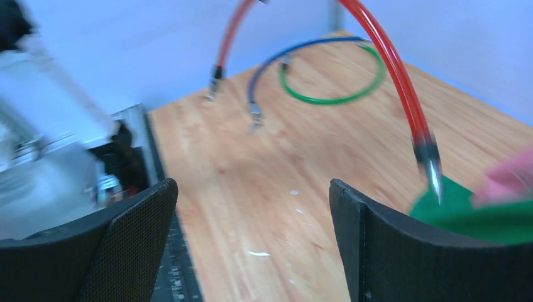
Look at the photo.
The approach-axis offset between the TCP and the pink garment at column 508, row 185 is 10.6 centimeters.
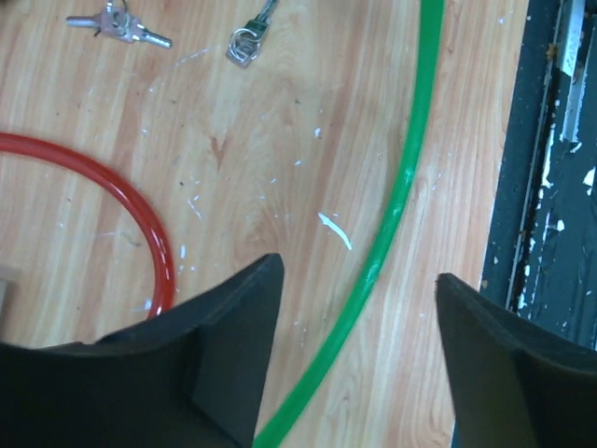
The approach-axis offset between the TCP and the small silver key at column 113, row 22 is 20.3 centimeters.
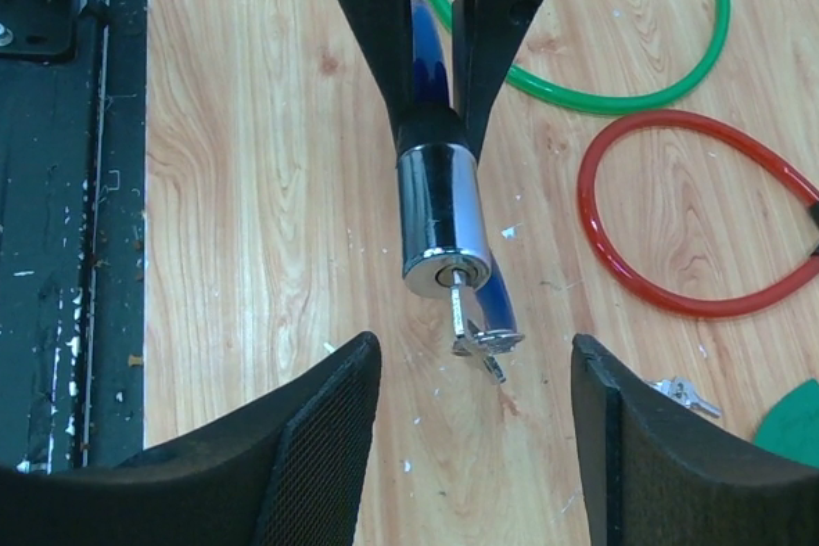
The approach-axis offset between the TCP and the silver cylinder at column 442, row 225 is 3.1 centimeters.
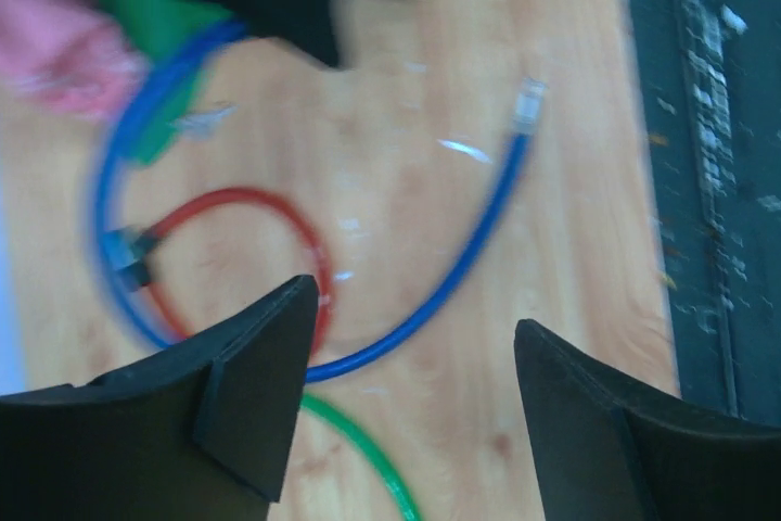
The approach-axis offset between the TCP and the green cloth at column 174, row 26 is 33.9 centimeters.
